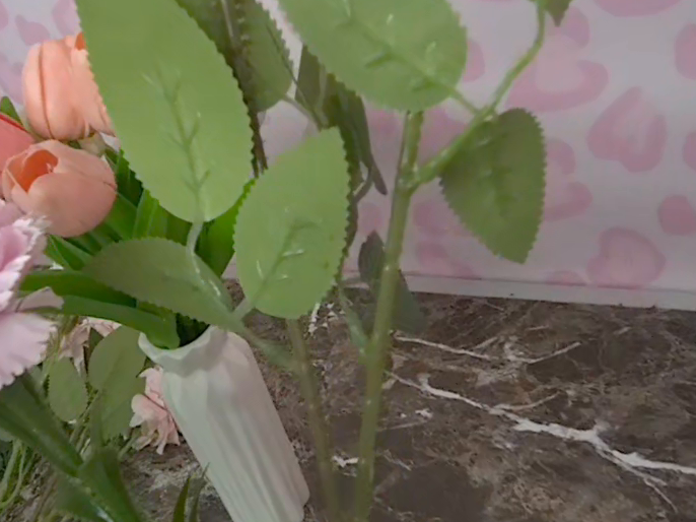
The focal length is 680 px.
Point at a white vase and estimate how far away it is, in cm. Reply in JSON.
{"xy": [210, 374], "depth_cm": 38.8}
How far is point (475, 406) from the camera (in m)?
0.52
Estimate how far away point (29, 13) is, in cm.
64.4
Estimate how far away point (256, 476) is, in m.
0.44
